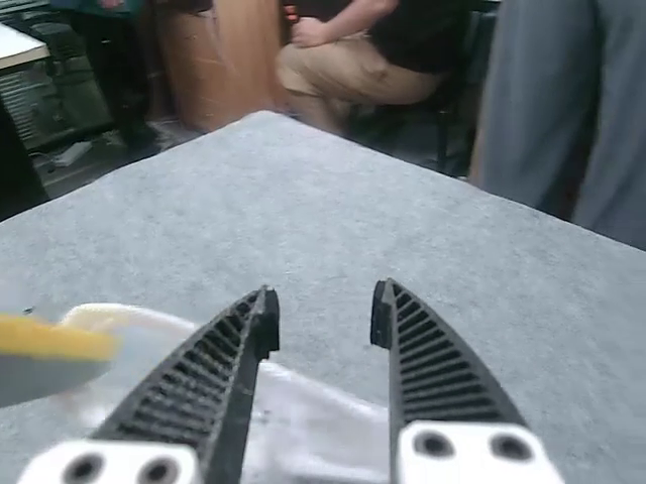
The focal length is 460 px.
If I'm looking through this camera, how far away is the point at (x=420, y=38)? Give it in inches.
47.3in or so.
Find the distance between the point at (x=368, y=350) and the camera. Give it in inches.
It's about 13.5in away.
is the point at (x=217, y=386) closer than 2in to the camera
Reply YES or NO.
NO
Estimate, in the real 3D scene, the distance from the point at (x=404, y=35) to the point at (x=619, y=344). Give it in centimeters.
About 105.2cm, straight-line.
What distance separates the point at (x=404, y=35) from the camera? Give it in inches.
Roughly 47.1in.
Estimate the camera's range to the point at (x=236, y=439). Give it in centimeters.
Looks like 9.2cm.
